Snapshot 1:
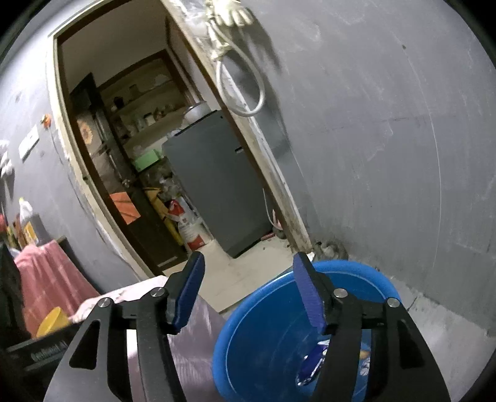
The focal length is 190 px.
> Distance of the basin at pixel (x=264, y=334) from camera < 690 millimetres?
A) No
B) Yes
B
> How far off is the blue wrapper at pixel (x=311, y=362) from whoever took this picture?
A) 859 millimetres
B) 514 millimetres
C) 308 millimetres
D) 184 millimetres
C
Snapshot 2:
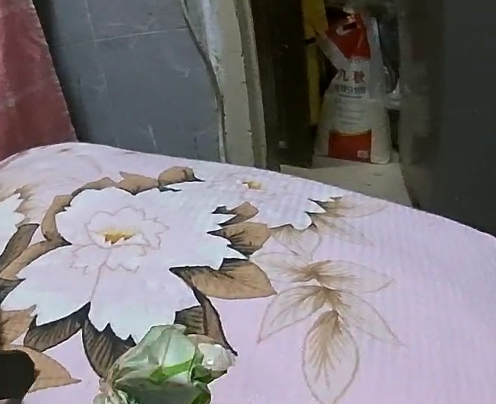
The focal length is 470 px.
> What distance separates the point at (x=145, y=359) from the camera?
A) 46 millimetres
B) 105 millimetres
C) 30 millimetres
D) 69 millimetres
B
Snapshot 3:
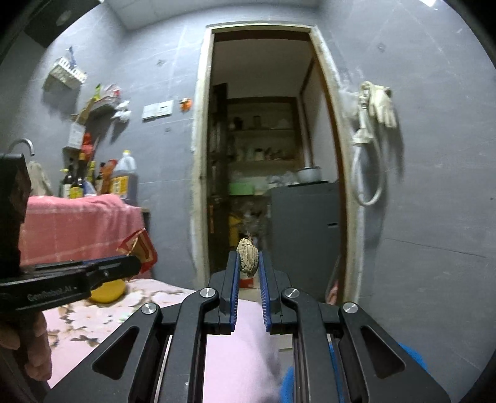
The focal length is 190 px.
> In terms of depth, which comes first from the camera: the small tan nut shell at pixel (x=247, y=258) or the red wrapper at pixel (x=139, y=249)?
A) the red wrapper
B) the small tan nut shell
B
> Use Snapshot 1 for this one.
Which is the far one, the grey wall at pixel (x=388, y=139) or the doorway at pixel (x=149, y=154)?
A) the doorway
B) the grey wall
A
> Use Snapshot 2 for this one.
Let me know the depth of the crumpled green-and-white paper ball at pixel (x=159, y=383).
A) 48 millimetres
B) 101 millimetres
B
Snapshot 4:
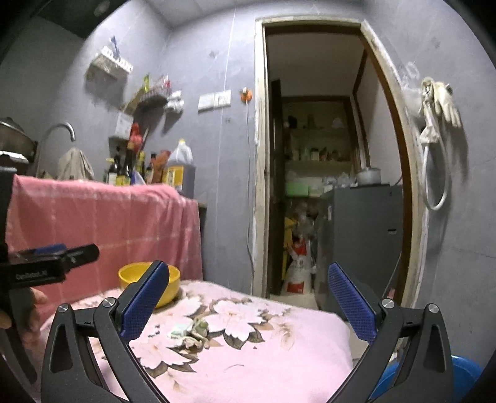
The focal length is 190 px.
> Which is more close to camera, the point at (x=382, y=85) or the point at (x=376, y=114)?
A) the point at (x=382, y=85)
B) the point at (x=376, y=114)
A
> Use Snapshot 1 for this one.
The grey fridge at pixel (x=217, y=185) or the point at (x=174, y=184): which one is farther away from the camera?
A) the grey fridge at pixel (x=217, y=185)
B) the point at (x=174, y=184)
B
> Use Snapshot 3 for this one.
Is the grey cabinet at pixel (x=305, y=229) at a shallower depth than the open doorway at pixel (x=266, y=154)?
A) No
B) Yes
B
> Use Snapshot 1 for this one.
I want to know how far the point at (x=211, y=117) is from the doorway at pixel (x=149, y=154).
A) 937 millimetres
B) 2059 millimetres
A
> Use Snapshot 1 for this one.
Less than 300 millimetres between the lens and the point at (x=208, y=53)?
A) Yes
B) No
B
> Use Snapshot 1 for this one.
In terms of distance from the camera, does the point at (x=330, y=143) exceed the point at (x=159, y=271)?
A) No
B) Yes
A
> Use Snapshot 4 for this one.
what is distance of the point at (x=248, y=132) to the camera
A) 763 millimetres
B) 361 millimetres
A
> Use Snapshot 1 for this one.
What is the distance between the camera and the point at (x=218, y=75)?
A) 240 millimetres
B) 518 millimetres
B
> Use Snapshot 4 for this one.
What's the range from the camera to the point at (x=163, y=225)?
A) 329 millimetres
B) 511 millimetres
B
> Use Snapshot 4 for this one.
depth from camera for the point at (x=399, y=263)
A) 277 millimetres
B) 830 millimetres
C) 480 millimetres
B
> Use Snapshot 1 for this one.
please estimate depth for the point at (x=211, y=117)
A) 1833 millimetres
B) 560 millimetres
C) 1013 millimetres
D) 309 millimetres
C
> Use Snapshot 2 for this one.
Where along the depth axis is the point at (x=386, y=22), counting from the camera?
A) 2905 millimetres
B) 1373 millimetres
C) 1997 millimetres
B
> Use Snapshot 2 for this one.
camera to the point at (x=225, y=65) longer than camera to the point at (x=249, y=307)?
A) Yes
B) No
A
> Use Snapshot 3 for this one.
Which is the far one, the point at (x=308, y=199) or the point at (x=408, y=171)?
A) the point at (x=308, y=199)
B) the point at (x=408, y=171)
A
